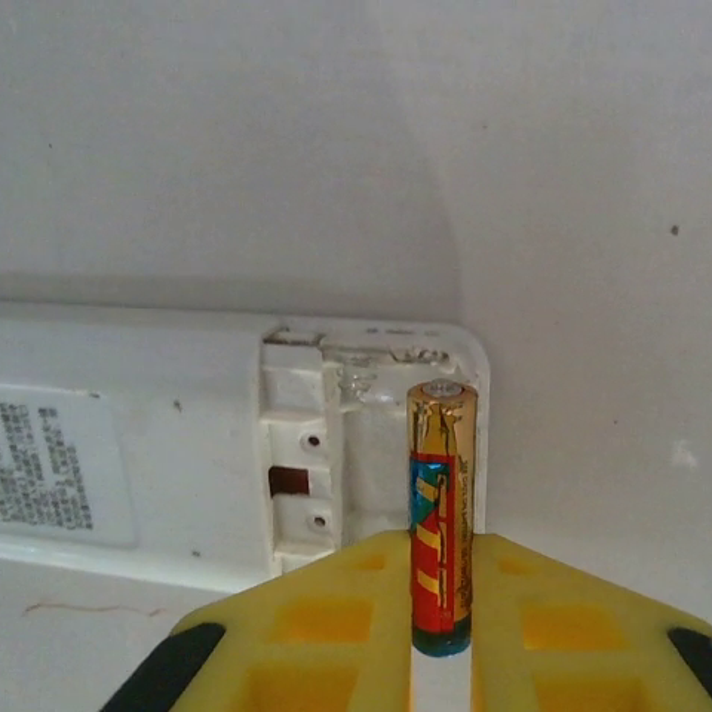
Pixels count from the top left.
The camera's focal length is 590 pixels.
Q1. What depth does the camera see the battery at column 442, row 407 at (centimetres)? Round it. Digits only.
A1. 8

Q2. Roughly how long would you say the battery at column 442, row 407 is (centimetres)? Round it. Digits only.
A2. 4

